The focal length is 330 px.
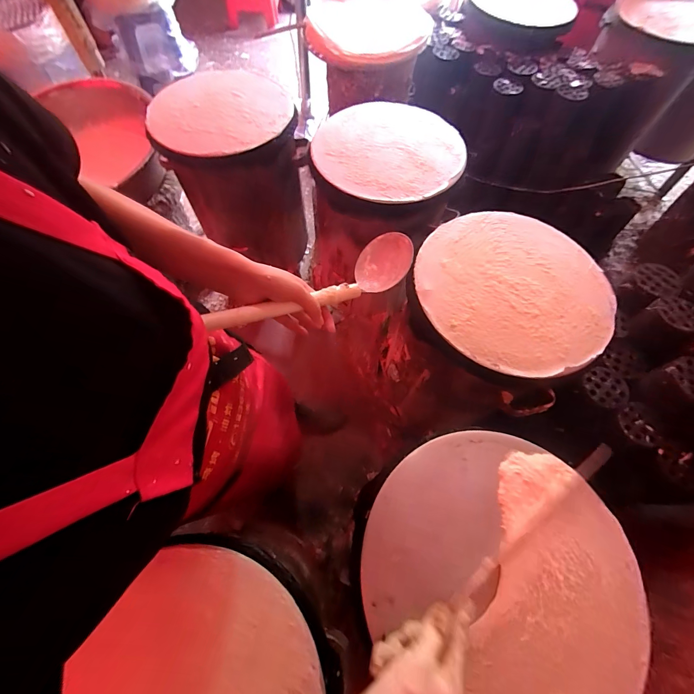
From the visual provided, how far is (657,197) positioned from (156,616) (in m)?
2.592

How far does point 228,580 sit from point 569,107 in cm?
157.2

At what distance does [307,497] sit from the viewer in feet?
4.061

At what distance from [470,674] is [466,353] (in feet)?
1.399

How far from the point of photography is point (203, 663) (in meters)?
0.399

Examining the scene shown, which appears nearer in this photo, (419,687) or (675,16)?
(419,687)

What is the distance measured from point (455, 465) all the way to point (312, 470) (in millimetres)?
919

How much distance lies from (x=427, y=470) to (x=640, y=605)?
316mm

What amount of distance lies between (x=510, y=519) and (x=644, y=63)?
157.3 cm

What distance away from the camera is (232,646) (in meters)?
0.410

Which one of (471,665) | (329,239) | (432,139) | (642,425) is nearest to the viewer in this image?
(471,665)

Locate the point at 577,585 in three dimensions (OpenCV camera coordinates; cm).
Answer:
(30.8, 31.8, 44.1)

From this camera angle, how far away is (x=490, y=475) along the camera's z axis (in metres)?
0.498

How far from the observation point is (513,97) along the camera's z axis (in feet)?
3.842

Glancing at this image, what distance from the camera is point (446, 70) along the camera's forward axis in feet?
3.939

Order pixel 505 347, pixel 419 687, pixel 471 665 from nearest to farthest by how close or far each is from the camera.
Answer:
pixel 419 687
pixel 471 665
pixel 505 347

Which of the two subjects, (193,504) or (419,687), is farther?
(193,504)

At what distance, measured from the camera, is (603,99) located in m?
1.053

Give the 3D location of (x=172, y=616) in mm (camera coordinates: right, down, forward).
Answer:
(-219, 338, 414)

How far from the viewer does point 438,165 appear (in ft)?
2.594

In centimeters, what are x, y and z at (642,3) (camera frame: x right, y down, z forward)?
(101.5, -117.8, 113.4)

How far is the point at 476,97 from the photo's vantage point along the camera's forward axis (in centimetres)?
121.6
